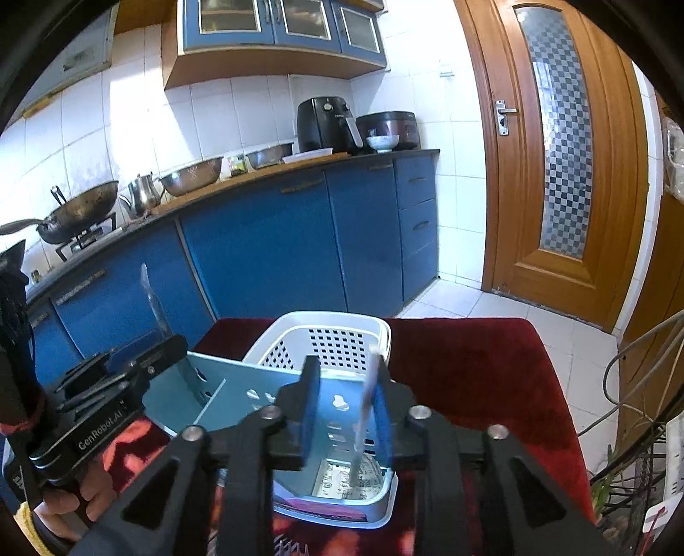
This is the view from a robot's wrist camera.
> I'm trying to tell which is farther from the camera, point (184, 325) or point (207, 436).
point (184, 325)
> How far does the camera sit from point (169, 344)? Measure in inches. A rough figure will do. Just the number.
6
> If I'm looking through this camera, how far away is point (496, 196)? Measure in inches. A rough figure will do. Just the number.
43
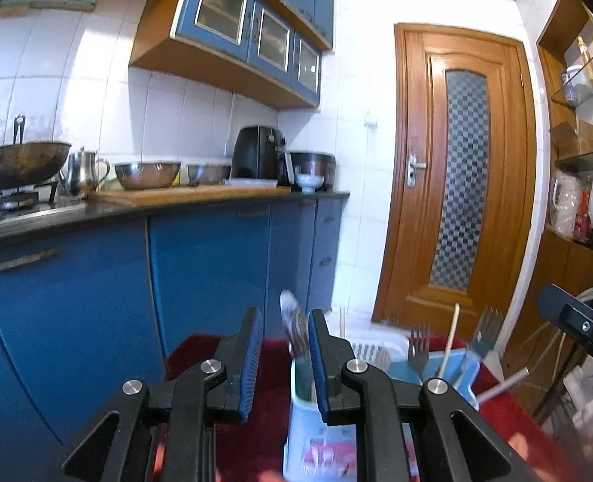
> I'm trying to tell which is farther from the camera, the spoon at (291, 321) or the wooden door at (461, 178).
wooden door
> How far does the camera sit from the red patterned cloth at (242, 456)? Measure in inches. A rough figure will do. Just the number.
9
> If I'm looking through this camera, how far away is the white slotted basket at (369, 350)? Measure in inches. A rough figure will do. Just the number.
14
